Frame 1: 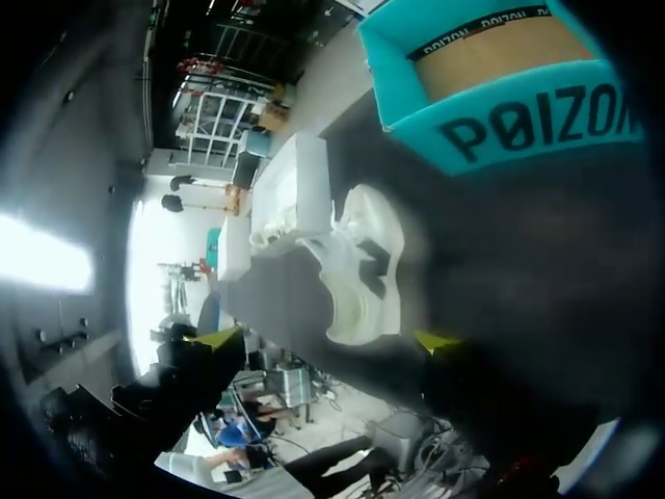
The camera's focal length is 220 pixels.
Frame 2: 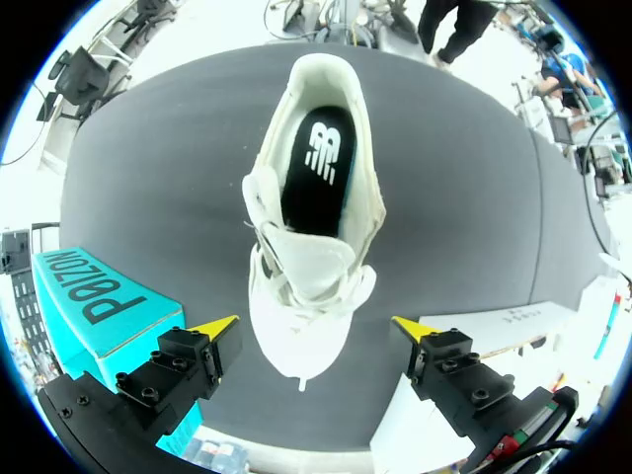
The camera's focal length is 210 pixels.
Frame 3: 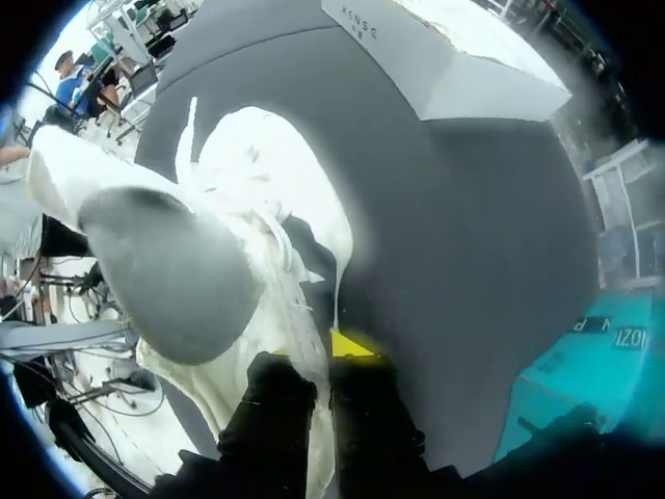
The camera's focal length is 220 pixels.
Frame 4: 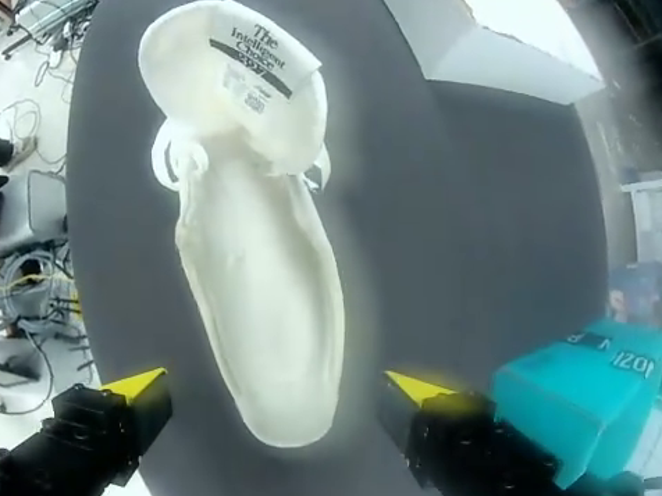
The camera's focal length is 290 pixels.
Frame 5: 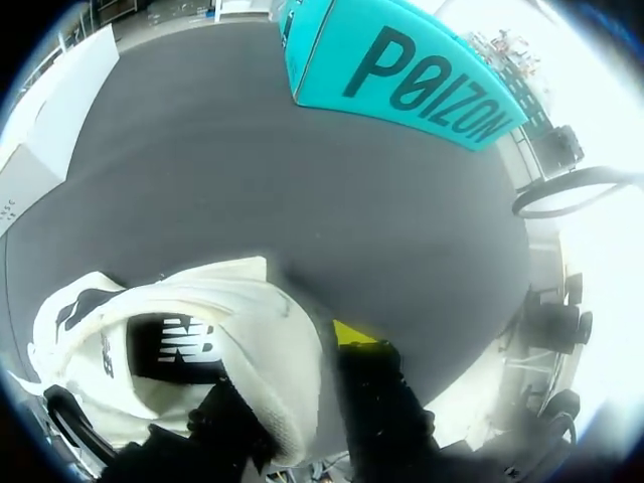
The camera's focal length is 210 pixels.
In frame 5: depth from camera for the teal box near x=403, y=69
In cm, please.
15.6 cm
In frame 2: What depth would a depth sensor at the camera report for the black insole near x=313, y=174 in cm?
18.4 cm
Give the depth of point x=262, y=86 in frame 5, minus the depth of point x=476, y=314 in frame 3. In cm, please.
4.1 cm
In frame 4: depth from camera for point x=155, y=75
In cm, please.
7.6 cm
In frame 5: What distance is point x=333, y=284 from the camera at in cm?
18.4 cm
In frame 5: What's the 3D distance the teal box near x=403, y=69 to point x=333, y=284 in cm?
23.5 cm
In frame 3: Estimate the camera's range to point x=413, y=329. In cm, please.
16.5 cm
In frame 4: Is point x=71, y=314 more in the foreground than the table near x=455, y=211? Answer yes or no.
No
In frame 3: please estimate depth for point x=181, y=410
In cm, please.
16.6 cm
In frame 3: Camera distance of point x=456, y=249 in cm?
17.0 cm
